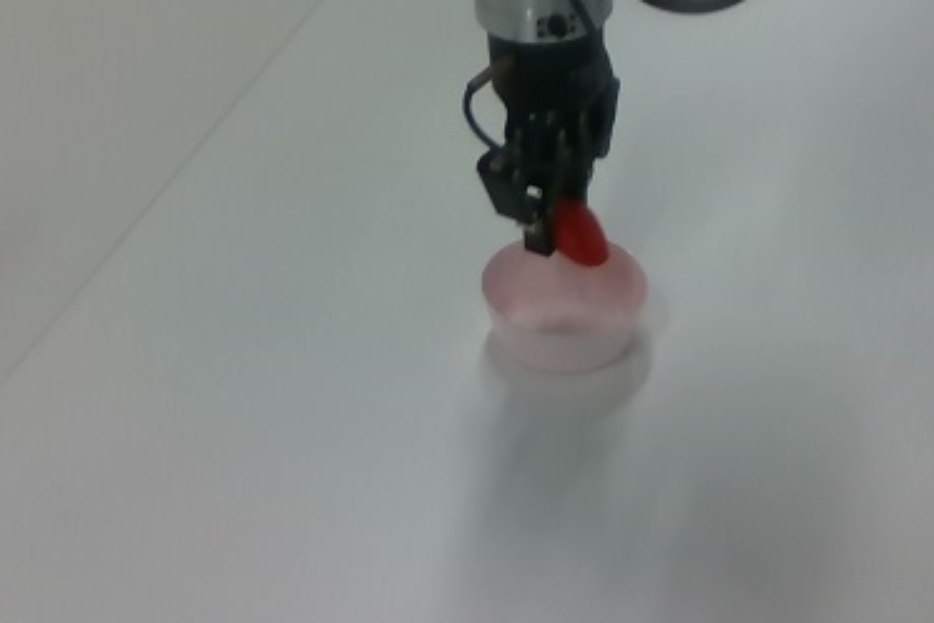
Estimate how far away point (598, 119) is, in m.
1.046
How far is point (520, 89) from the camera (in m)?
0.957
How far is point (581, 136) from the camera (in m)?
1.014
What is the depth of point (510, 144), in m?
0.979
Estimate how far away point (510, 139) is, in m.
0.982
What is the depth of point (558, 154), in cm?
99.7
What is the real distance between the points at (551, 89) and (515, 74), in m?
0.024
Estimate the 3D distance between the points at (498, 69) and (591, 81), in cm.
5.9
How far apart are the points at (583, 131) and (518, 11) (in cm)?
12.9
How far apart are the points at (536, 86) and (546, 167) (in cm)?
7.2
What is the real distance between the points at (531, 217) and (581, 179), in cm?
6.5
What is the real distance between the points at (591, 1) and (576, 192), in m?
0.180
